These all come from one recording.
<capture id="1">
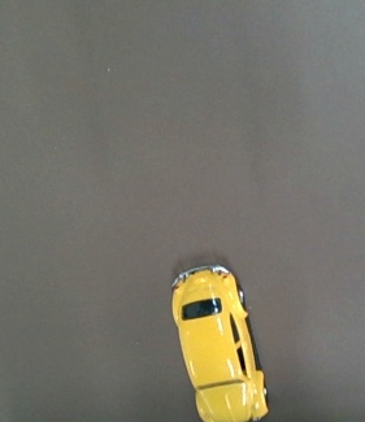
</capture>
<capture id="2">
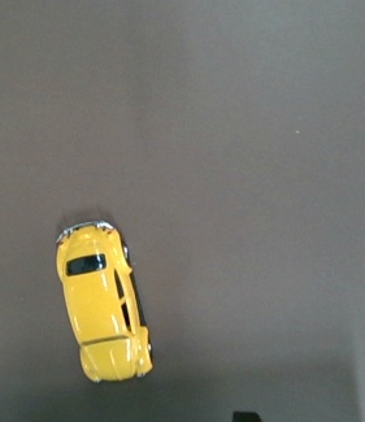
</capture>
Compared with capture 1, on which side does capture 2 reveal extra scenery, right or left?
right
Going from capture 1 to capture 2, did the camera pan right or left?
right
